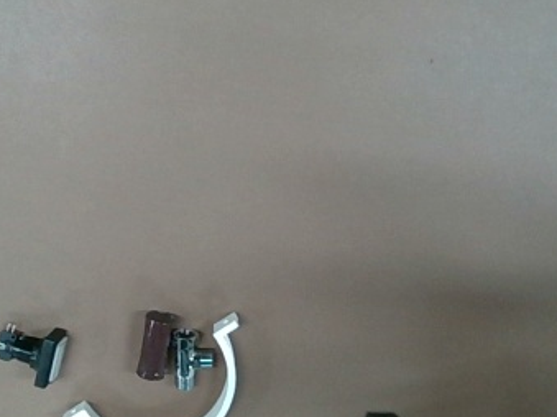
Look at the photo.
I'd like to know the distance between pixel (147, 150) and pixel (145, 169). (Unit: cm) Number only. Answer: 1.9
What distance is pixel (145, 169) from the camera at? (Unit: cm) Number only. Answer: 59.1
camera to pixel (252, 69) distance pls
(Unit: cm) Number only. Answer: 58.9
